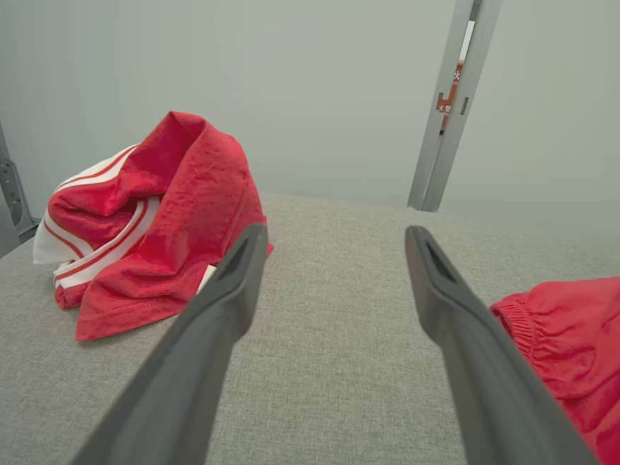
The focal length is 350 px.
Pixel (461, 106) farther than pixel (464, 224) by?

8.6 inches.

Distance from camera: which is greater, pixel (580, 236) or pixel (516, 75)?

Pixel (516, 75).

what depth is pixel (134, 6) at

25.3 inches.

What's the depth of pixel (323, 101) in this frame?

27.6 inches.

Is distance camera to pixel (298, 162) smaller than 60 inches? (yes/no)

Yes.

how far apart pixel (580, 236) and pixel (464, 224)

6.9 inches.

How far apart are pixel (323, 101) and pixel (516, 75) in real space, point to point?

15.2 inches.

